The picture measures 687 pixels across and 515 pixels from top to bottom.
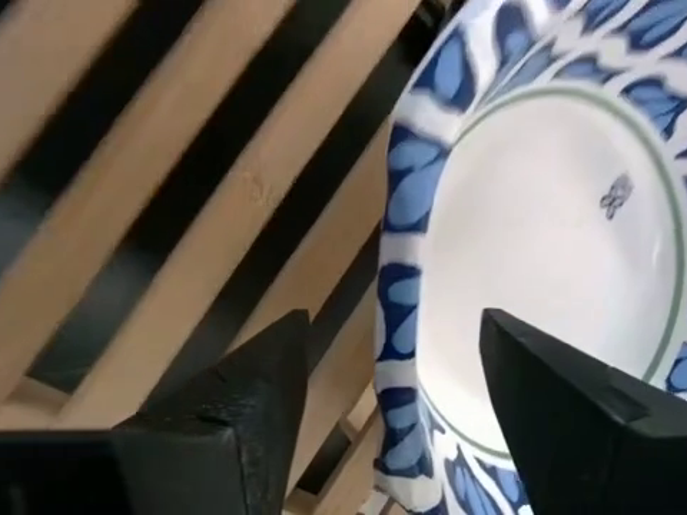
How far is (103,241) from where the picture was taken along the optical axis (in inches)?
4.49

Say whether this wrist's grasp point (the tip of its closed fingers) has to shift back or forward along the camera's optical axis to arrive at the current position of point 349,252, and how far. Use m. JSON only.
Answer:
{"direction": "forward", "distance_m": 0.031}

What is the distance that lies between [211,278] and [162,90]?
0.048 m

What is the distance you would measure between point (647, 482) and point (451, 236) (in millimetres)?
96

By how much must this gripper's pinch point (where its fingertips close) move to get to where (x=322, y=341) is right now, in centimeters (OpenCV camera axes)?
(-2.2, 0.7, 3.3)

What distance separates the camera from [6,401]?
0.113 meters

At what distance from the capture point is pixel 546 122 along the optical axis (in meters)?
0.146

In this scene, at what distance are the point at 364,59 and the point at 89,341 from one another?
104 mm

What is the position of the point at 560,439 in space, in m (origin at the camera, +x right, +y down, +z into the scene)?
(0.034, 0.029, 0.071)

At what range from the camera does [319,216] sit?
0.134 m

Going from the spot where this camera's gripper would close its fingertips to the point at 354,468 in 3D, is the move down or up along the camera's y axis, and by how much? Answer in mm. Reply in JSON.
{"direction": "down", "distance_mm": 52}

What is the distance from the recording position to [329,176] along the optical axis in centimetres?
13.3

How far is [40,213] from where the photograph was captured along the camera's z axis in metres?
0.109

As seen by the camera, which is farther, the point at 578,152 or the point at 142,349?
the point at 578,152

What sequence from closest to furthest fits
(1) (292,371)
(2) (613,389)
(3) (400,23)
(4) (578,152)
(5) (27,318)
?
(2) (613,389), (1) (292,371), (5) (27,318), (3) (400,23), (4) (578,152)

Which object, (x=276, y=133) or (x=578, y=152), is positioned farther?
(x=578, y=152)

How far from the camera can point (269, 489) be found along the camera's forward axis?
0.076 m

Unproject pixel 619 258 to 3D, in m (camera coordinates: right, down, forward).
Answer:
(0.107, 0.000, 0.175)

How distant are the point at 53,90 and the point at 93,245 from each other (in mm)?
35

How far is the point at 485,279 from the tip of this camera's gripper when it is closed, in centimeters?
5.4

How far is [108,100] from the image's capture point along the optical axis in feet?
0.359

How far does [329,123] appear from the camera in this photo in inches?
5.10

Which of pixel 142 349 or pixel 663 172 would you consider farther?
pixel 663 172

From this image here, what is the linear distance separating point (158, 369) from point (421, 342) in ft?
0.249

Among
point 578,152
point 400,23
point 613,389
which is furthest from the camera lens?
point 578,152

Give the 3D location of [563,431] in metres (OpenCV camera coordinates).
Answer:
(0.034, 0.027, 0.070)

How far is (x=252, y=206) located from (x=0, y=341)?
6.6 cm
